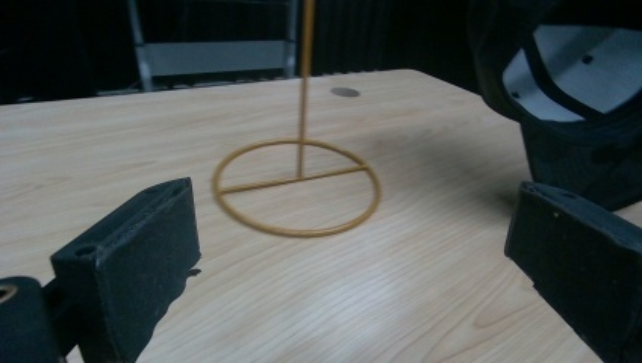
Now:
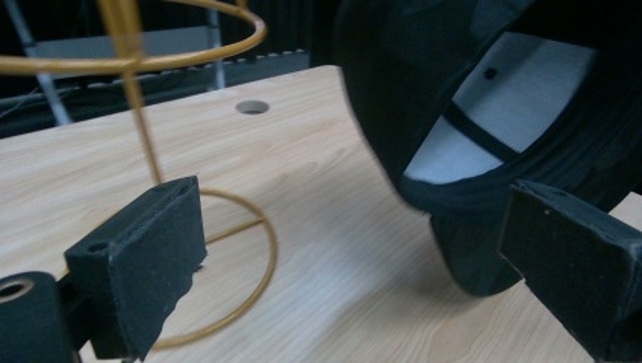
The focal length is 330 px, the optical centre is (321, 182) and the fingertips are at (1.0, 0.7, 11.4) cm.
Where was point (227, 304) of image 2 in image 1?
[342, 218]
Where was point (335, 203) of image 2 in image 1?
[428, 165]
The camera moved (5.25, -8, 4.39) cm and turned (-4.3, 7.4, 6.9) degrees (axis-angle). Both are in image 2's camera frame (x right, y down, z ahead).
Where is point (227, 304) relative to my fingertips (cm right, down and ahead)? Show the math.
Same point in image 1: (342, 218)
Lens distortion: small
Without the rotation = (342, 218) rotated by (4.3, -7.4, -6.9) degrees = (302, 193)
Shift in y = 193 - 304 = -111 px
Pixels from centre = 193 - 182 = 11 px
Depth = (focal length · move down - pixels from centre · move ahead) / shift = (330 · (-8) - 11 · 4.39) / (-111) = (-2640 - 48.29) / (-111) = -2688.29 / (-111) = 24.2 cm
Right of the camera ≈ -6.9 cm
Down from the camera ≈ 9.1 cm
Offset = (right, down, depth) - fingertips = (-6.9, 9.1, 24.2) - (1.0, 0.7, 11.4) = (-7.9, 8.4, 12.8) cm
Between the fingers? no
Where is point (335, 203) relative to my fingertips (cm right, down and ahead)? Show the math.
Same point in image 1: (428, 165)
Lens distortion: small
Without the rotation = (428, 165) rotated by (4.3, -7.4, -6.9) degrees = (379, 131)
Shift in y = 131 - 203 = -72 px
Pixels from centre = 131 - 182 = -51 px
Depth = (focal length · move down - pixels from centre · move ahead) / shift = (330 · (-8) - (-51) · 4.39) / (-72) = (-2640 - (-223.89)) / (-72) = -2416.11 / (-72) = 33.6 cm
Right of the camera = (x - centre x) · depth / focal length = (335 - 321) · 33.6 / 330 = 1.4 cm
Down from the camera = (y - centre y) · depth / focal length = (203 - 182) · 33.6 / 330 = 2.1 cm
Offset = (right, down, depth) - fingertips = (1.4, 2.1, 33.6) - (1.0, 0.7, 11.4) = (0.4, 1.4, 22.2) cm
Between the fingers? no
